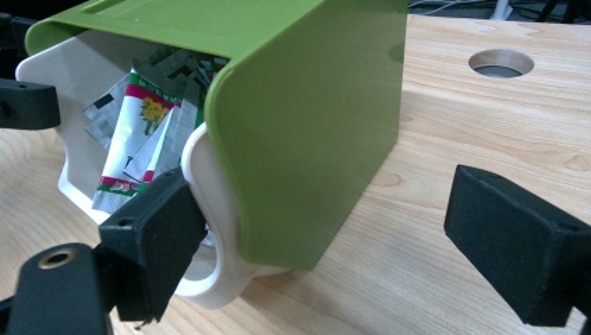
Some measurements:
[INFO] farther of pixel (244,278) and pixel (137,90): pixel (137,90)
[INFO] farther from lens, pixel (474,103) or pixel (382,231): pixel (474,103)
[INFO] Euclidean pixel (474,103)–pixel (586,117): 6.8 centimetres
